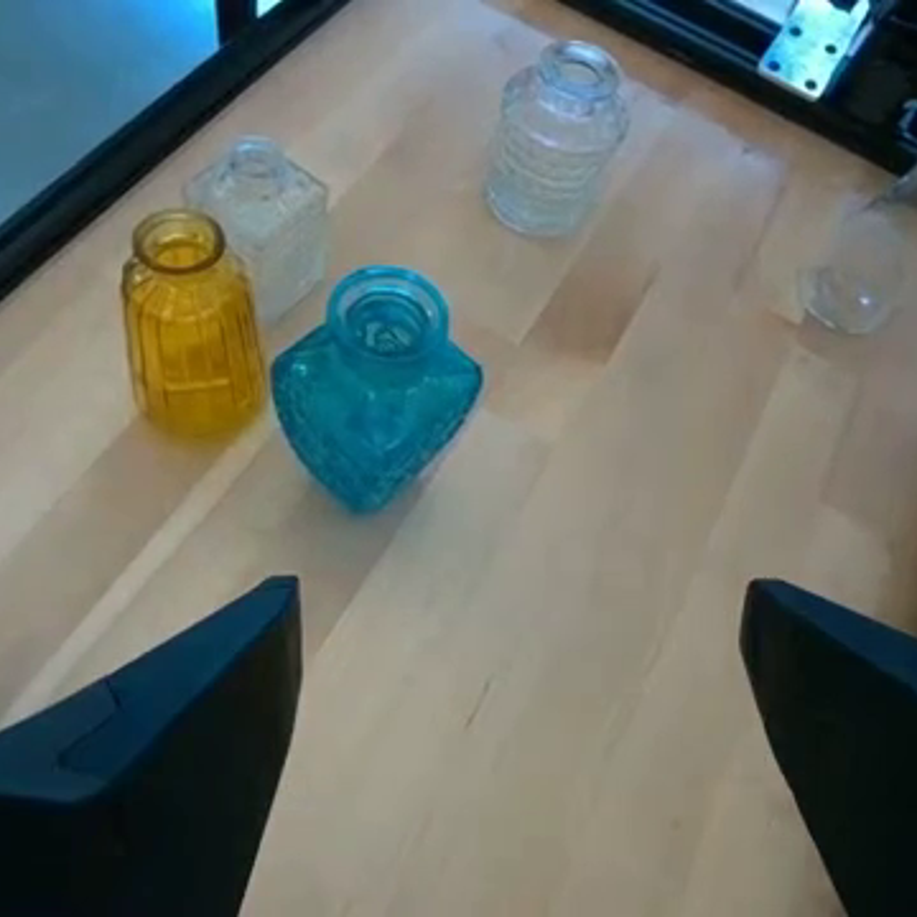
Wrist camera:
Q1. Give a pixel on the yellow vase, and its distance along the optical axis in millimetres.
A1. (194, 322), 351 millimetres

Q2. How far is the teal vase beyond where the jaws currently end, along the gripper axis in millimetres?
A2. Around 221 millimetres

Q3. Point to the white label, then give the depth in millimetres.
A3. I don't see any white label in this image.

